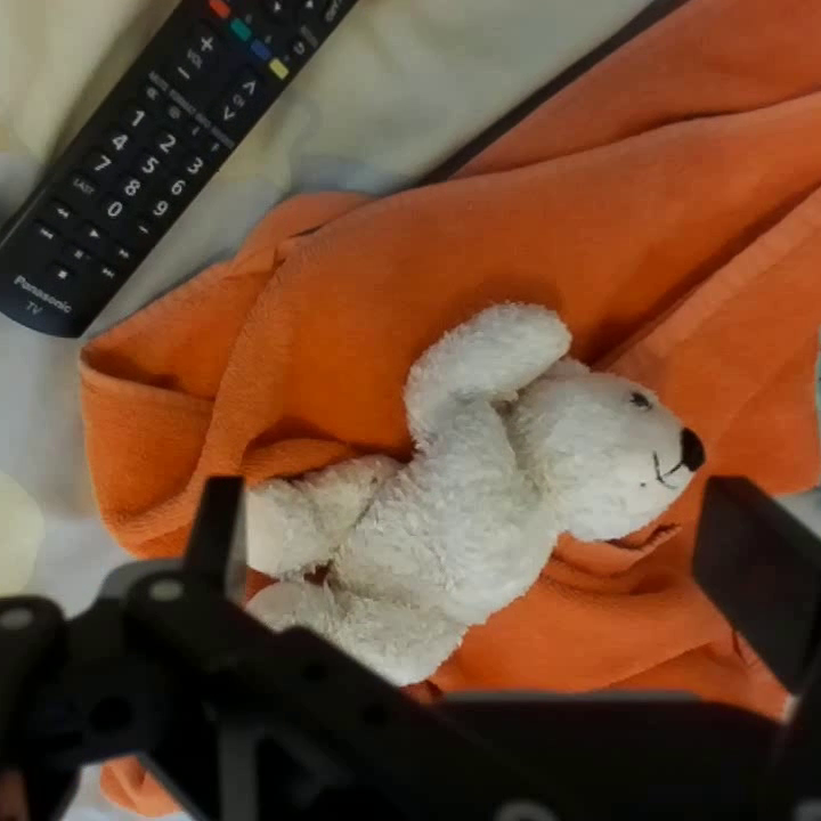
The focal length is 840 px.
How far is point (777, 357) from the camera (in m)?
0.383
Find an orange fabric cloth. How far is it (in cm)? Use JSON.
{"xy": [704, 195], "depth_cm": 34.7}
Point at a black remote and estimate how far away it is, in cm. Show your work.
Location: (233, 47)
Endpoints: (107, 97), (207, 180)
Size in the image = √((207 - 107)² + (180 - 97)²) = 130 px
Real size ≈ 4.7 cm
Distance from the camera = focal length · real size / size in the image = 840 · 4.7 / 130 = 30.4 cm
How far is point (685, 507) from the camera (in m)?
0.427
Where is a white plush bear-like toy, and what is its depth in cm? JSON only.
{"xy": [557, 454], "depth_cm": 31.7}
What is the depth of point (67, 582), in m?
0.391
